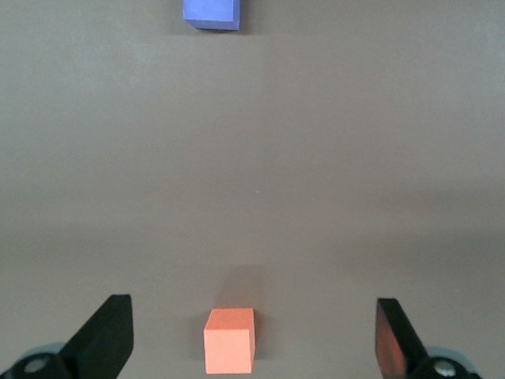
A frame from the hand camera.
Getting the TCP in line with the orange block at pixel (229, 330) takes 2 inches to the left and 8 inches down.
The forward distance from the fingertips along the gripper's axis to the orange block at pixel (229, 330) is 14 inches.
